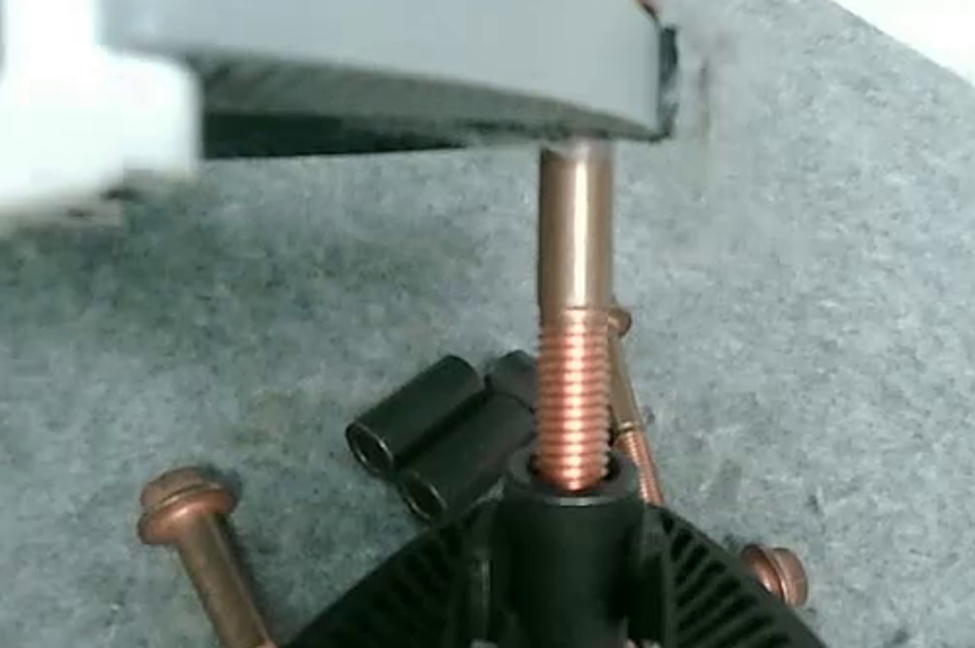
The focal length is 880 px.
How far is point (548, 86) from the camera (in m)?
0.077
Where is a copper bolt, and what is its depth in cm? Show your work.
Pixel: (186, 504)
Endpoints: (158, 476), (264, 624)
Span in pixels = √((264 - 158)² + (624 - 476)²) = 182 px
True span ≈ 4.0 cm
Distance from the camera = focal length × true span / span in pixels = 880 × 4.0 / 182 = 19.3 cm
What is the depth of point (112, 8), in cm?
5.1
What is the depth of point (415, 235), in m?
0.276
